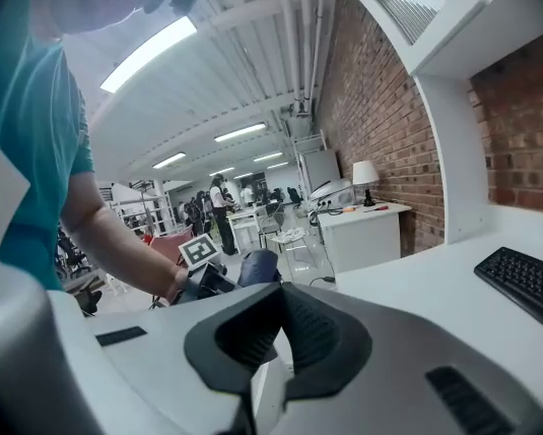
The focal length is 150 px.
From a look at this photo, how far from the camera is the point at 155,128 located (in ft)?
8.105

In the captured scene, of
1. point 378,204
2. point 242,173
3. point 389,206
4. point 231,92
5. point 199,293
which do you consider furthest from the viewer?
point 242,173

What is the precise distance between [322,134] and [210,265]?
298.7cm

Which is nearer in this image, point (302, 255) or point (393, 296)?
point (393, 296)

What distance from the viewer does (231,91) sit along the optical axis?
2110 millimetres

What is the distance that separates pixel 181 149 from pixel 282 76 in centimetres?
296.5

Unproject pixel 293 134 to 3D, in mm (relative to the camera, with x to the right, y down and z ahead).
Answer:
(588, -2240, 3780)

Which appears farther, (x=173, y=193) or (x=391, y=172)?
(x=173, y=193)

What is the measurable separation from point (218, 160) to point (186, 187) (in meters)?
1.503

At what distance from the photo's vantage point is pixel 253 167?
4200 millimetres

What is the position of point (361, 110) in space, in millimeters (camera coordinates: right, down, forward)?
(787, -941, 1039)

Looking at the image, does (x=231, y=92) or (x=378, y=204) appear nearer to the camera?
(x=378, y=204)

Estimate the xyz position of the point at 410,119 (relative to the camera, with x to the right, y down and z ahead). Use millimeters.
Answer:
(753, -530, 552)

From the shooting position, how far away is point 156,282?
0.815ft

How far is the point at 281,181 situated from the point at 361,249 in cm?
356.5

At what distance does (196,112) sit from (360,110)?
2.842 m

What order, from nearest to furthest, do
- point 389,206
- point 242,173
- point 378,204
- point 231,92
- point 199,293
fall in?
point 199,293 < point 389,206 < point 378,204 < point 231,92 < point 242,173

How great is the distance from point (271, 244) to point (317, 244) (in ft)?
3.025

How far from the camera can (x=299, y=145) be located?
2.849 m

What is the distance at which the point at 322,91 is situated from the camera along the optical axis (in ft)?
6.270

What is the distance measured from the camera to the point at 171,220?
462.0 centimetres

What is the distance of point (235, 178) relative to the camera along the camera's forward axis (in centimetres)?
435.2

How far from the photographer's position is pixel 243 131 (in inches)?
116.94
